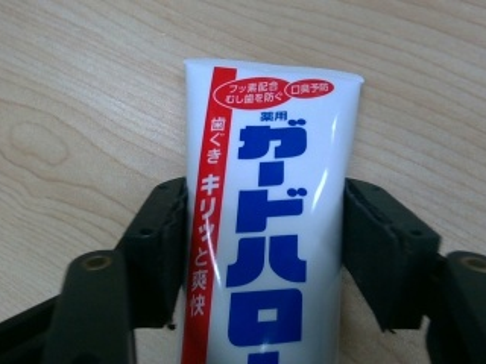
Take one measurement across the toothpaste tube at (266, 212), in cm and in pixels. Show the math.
Real size ~ 3.9 cm
Endpoints: (189, 211), (340, 214)
Apparent size = sqrt((340 - 189)**2 + (214 - 211)**2) = 151 px
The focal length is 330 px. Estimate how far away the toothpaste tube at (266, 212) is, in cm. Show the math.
Distance from the camera = focal length * real size / apparent size = 330 * 3.9 / 151 = 8.5 cm
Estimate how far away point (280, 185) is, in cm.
8.4
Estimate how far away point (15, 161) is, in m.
0.12
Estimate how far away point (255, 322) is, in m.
0.07
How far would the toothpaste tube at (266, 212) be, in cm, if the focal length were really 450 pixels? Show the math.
Distance from the camera = focal length * real size / apparent size = 450 * 3.9 / 151 = 11.6 cm
